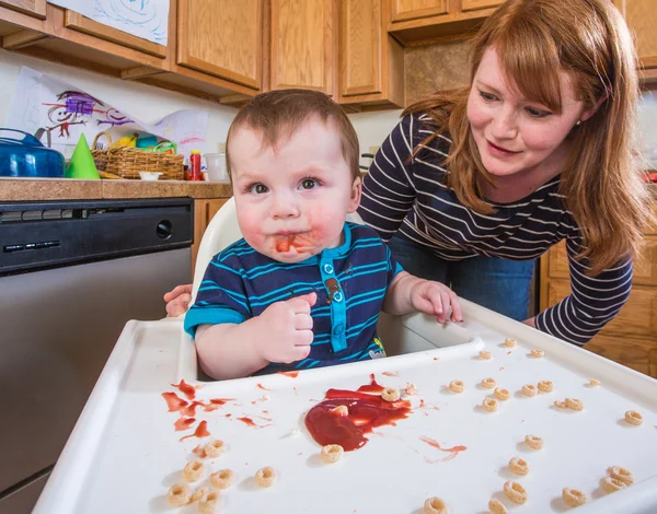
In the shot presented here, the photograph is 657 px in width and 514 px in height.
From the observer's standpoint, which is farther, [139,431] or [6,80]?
[6,80]

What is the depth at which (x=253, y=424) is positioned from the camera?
15.9 inches

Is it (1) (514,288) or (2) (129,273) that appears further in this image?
(2) (129,273)

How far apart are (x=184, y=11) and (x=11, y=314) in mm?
1642

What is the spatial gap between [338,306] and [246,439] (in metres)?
0.34

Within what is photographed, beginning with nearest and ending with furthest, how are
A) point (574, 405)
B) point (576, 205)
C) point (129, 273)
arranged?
point (574, 405), point (576, 205), point (129, 273)

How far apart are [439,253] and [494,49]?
52 centimetres

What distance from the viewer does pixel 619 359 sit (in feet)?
7.07

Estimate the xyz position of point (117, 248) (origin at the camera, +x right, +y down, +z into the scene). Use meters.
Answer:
(-0.65, -0.03, 1.43)

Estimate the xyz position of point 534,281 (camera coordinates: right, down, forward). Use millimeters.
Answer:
(1046, 125, 2359)

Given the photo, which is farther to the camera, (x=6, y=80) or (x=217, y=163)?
(x=217, y=163)

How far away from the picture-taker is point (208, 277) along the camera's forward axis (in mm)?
702

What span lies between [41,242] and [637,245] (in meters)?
1.36

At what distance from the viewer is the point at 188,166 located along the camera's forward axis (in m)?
2.51

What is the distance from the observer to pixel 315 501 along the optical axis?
31 cm

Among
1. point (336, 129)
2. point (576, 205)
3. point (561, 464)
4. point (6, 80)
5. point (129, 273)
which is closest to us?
point (561, 464)

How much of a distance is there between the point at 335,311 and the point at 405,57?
2.77 metres

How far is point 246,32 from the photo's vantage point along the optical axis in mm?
2578

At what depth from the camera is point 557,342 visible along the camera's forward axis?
1.81ft

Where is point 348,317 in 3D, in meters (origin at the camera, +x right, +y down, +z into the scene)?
(0.03, 0.10, 0.73)

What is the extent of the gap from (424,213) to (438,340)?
0.40 metres

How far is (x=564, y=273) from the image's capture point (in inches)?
85.9

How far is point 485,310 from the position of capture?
69 centimetres
